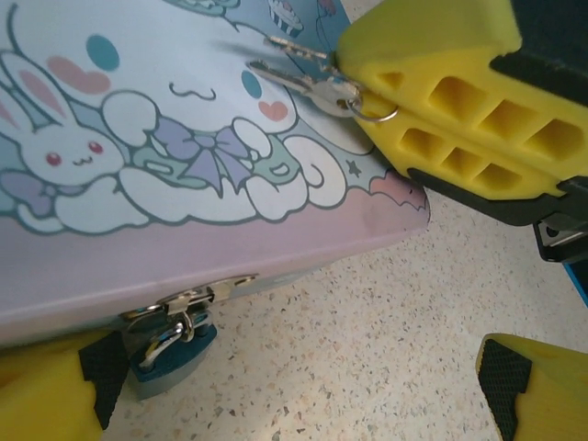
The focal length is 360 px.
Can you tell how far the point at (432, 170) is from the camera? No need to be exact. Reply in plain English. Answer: The camera sees the point at (432, 170) at a depth of 10 cm.
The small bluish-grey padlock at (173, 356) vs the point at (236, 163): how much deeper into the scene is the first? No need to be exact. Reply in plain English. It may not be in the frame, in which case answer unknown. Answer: Relative to the camera, the small bluish-grey padlock at (173, 356) is deeper than the point at (236, 163) by 4 cm.
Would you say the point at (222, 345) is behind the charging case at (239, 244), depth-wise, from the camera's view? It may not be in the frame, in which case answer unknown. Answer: unknown
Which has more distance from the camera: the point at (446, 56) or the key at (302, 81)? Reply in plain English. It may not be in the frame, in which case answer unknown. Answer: In terms of distance to the camera, between the key at (302, 81) and the point at (446, 56) the larger belongs to the key at (302, 81).
